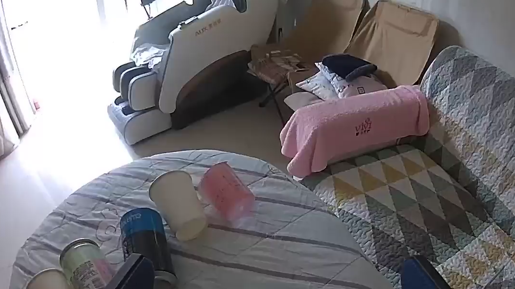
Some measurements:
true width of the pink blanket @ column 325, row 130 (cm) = 19
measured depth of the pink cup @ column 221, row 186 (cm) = 43
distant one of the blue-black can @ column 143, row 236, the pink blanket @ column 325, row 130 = pink blanket
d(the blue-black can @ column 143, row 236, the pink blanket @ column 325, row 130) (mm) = 725
